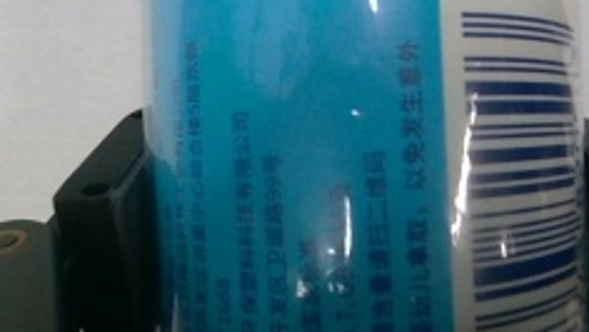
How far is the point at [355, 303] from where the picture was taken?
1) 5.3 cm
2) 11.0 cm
1

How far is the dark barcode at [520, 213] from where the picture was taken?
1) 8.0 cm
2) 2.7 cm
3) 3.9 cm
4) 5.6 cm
4

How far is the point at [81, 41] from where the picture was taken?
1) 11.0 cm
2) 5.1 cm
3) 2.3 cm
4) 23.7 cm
1

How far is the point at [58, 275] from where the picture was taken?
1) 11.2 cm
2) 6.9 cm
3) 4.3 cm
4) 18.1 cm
2

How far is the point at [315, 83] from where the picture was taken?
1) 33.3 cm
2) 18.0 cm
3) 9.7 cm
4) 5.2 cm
4

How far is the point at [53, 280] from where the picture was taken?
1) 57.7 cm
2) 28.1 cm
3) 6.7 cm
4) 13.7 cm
3

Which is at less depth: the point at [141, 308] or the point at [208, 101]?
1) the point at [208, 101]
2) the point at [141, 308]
1

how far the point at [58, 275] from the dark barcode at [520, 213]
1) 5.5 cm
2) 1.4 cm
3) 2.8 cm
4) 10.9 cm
1

